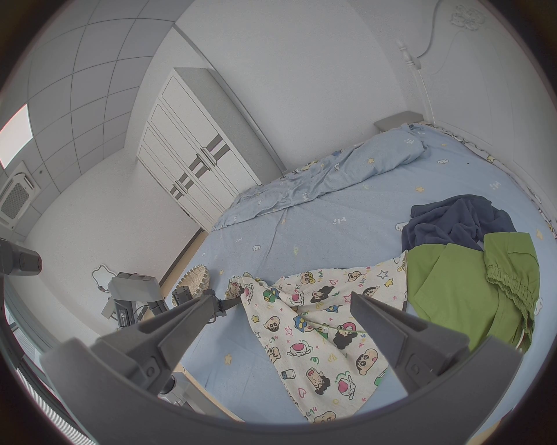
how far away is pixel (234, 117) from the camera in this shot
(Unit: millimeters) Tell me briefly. In camera coordinates, pixel (234, 117) has a depth of 1366 mm.
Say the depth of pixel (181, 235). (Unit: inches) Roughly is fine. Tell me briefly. Measured from the camera, pixel (181, 235) is 123 in away.
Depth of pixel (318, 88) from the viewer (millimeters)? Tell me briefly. Seen from the camera, pixel (318, 88) lies at a depth of 1114 mm.
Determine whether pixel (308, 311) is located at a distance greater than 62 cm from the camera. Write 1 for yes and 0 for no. 0
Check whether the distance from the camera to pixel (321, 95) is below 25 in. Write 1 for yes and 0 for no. 0
